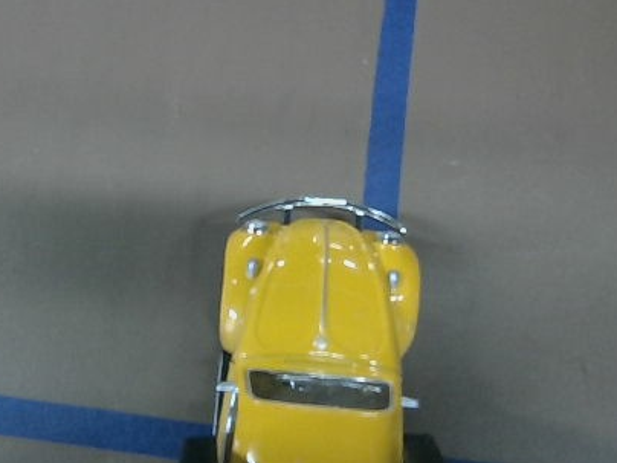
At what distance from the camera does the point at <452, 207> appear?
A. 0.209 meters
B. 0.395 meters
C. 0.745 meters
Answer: A
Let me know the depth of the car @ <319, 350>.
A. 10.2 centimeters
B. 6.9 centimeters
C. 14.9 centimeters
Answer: C
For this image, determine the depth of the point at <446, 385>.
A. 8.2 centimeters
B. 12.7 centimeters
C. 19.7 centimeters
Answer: C
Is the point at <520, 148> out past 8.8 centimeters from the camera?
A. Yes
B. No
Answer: A
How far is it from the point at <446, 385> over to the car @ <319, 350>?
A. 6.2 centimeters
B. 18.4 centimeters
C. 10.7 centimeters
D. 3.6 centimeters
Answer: A
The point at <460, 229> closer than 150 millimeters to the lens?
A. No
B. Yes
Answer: A
